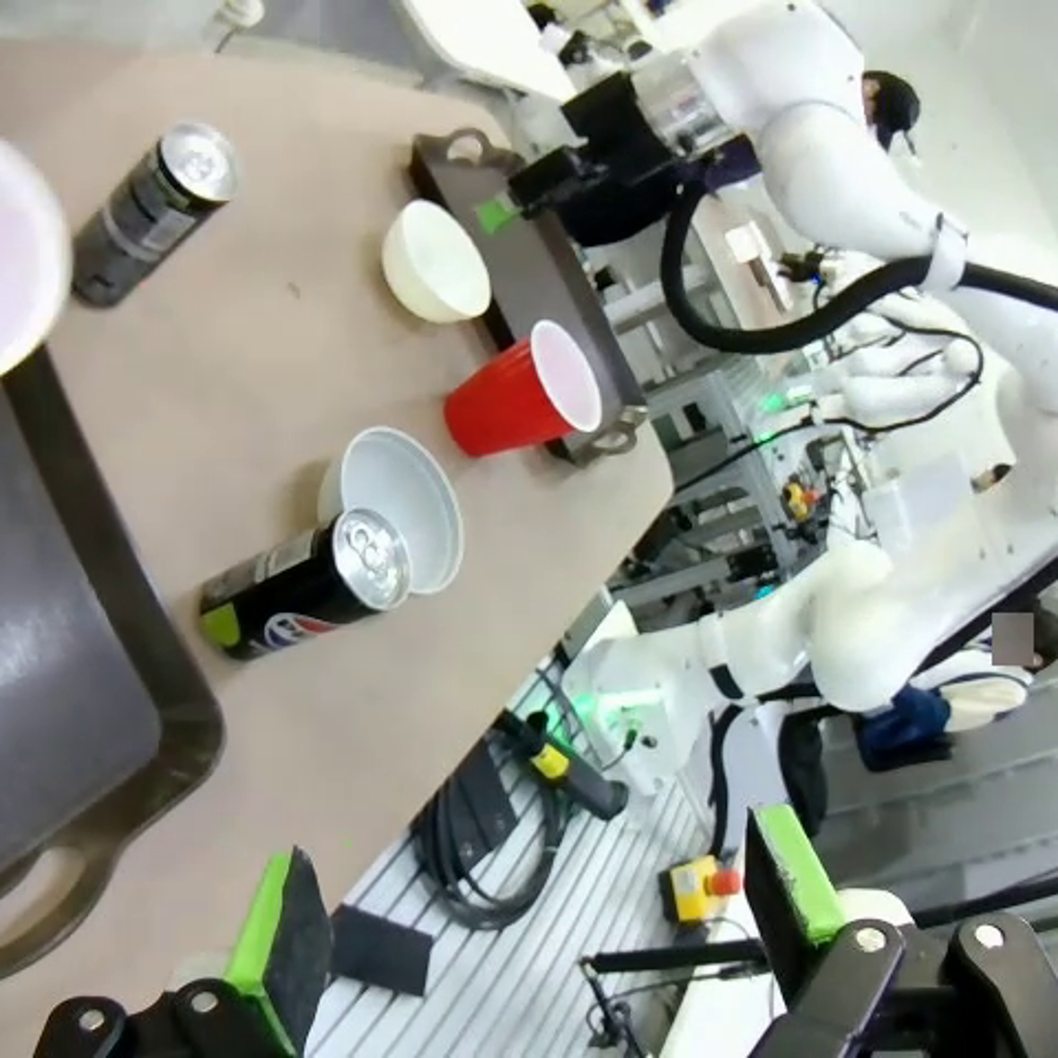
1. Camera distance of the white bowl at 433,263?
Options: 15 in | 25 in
25 in
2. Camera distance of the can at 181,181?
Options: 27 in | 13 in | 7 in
13 in
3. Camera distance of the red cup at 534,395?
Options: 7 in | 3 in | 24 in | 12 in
24 in
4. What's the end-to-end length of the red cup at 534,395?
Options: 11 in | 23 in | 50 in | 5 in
5 in
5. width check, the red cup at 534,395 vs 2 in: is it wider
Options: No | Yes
Yes
